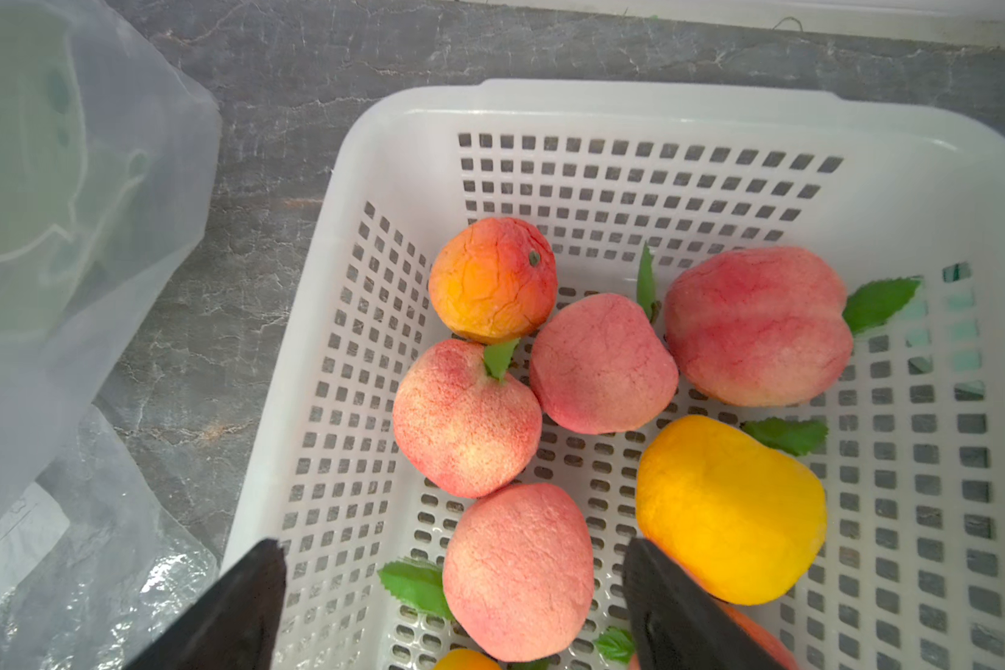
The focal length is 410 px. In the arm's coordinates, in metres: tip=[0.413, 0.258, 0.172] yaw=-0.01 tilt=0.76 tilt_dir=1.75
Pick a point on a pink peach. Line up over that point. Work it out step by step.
Pink peach: at (517, 573)
Where the gripper would land: (487, 517)
Gap right in the picture ≈ 0.012 m
Gap up in the picture ≈ -0.019 m
Picture right, in the arm's axes = (cos(yaw), sin(yaw)) = (cos(-0.01), sin(-0.01)) = (1.000, -0.010)
Picture up, in the arm's axes = (-sin(yaw), cos(yaw)) = (0.010, 1.000)
Move = gap right · picture right + gap up · picture up = 0.012 · (1.000, -0.010) + (-0.019) · (0.010, 1.000) = (0.012, -0.019) m
New position = tip + move = (0.413, 0.258) + (0.012, -0.019) = (0.425, 0.239) m
Length of the move = √(0.012² + (-0.019)²) = 0.022 m
Lined up before moving (within 0.02 m)? 0.022 ≥ 0.02, so no
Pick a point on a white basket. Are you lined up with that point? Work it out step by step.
White basket: at (558, 105)
Where the gripper would land: (487, 517)
Gap right in the picture ≈ 0.037 m
Gap up in the picture ≈ 0.163 m
Picture right, in the arm's axes = (cos(yaw), sin(yaw)) = (cos(-0.01), sin(-0.01)) = (1.000, -0.010)
Picture up, in the arm's axes = (-sin(yaw), cos(yaw)) = (0.010, 1.000)
Move = gap right · picture right + gap up · picture up = 0.037 · (1.000, -0.010) + 0.163 · (0.010, 1.000) = (0.039, 0.163) m
New position = tip + move = (0.413, 0.258) + (0.039, 0.163) = (0.452, 0.421) m
Length of the move = √(0.039² + 0.163²) = 0.168 m
Lined up (within 0.02 m)? 0.168 ≥ 0.02, so no
